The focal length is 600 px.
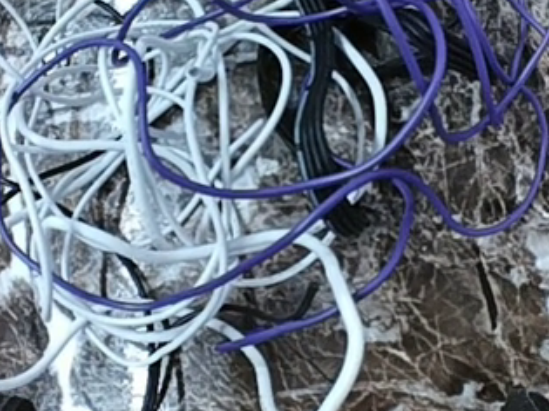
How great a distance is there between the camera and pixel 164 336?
5.23 inches

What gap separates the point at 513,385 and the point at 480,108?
0.07 m

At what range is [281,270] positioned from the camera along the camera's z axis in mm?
151

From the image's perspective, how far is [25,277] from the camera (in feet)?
0.54

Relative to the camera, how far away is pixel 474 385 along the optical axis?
139 millimetres

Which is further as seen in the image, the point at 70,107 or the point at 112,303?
the point at 70,107

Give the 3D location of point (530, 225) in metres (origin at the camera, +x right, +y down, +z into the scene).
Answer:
(0.064, 0.006, 0.141)

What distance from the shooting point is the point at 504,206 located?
143 millimetres

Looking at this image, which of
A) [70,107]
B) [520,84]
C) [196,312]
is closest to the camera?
[520,84]

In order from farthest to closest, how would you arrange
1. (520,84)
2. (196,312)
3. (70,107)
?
(70,107), (196,312), (520,84)

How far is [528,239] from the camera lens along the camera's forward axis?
0.462 ft

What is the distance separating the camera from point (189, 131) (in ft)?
0.44

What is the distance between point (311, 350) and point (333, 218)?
3.7 cm

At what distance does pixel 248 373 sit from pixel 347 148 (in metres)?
0.06

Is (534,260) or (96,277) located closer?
(534,260)

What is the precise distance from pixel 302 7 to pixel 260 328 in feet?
0.26

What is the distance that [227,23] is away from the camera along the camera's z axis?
0.531 ft

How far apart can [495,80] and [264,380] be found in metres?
0.09

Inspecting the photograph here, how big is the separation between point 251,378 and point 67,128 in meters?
0.09

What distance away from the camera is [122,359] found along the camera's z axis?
0.475ft

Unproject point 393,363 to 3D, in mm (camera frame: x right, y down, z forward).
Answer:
(29, 39, 144)

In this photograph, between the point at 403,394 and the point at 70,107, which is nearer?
the point at 403,394

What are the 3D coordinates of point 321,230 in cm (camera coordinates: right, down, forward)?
(1.1, 0.6, 14.3)
